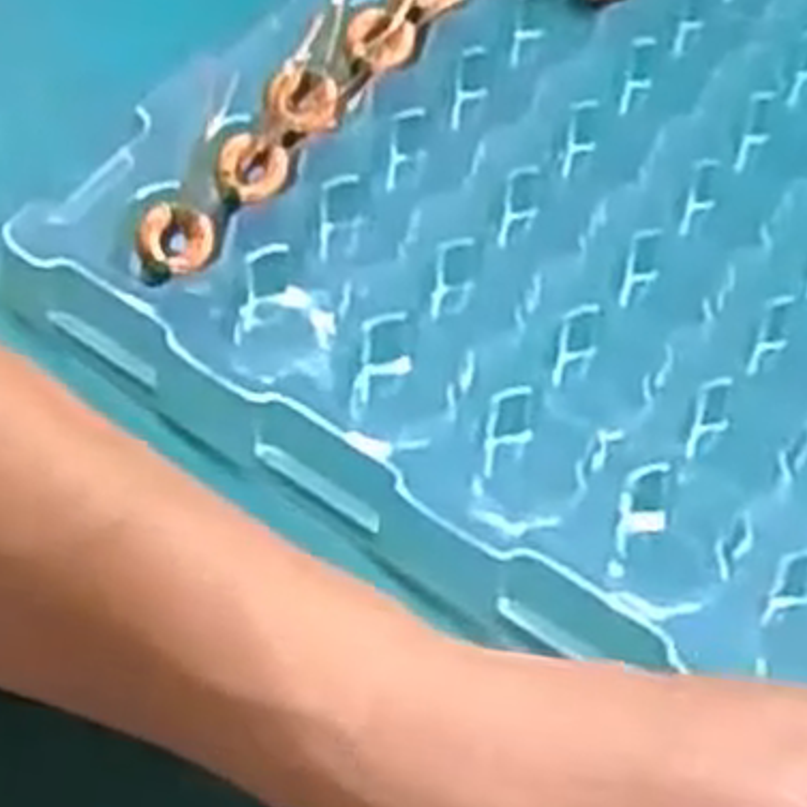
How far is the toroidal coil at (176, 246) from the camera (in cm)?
44.4
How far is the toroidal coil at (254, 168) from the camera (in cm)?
46.3
